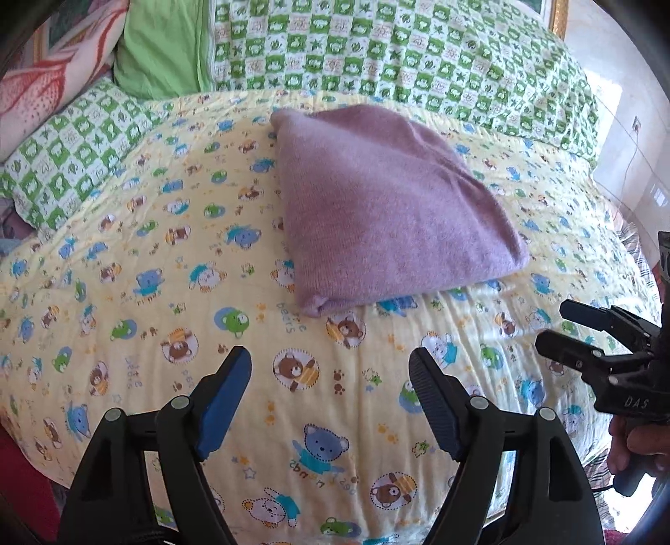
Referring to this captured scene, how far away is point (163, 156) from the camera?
32.2 cm

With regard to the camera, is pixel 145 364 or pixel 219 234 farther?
pixel 219 234

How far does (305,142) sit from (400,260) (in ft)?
0.503

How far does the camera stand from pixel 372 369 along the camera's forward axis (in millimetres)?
174

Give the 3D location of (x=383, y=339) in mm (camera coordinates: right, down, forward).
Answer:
(40, 44, 190)

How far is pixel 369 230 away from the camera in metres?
0.186

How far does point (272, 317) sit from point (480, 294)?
205 millimetres

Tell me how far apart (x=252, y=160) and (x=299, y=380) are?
0.990ft

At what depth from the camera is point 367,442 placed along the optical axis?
0.142m

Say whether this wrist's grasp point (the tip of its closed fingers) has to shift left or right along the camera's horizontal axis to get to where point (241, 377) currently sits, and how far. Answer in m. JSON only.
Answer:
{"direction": "left", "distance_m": 0.037}

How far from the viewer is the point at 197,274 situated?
21.3 centimetres

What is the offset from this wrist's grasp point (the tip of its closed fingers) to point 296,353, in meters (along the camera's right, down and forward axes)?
(-0.024, 0.015, 0.047)

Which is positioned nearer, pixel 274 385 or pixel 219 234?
pixel 274 385

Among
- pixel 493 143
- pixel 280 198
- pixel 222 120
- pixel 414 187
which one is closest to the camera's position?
pixel 414 187

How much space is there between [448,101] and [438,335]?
1.809 ft

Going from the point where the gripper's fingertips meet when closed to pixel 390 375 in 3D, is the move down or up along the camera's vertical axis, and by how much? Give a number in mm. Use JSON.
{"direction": "down", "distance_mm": 31}

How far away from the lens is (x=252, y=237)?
0.247 m

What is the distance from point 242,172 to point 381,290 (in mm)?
252

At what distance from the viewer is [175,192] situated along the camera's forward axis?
0.284m

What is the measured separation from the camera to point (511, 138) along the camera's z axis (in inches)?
18.23

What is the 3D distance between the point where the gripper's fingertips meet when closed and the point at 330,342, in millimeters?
55

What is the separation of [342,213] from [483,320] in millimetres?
164

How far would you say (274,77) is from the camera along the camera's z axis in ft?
1.341

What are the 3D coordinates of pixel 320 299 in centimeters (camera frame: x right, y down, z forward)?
(-0.7, 1.2, 17.9)

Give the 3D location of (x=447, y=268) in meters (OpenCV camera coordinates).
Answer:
(0.098, -0.011, 0.203)

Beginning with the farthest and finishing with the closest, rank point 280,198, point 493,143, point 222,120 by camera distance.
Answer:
point 493,143
point 222,120
point 280,198

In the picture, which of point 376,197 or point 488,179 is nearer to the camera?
point 376,197
